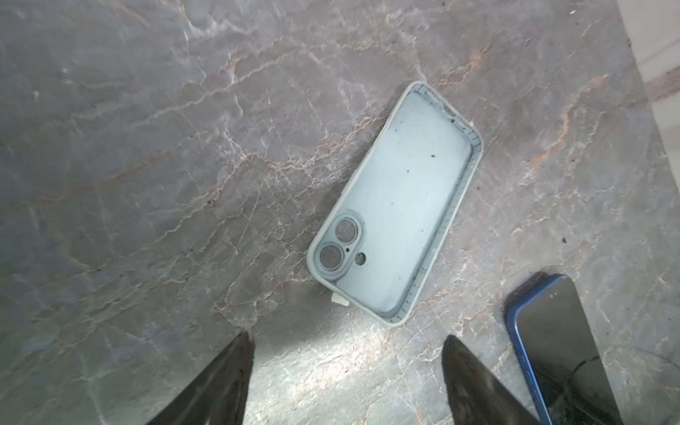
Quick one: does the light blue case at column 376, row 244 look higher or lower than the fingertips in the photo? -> higher
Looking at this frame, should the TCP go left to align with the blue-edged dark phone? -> no
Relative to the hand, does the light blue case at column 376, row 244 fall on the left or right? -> right
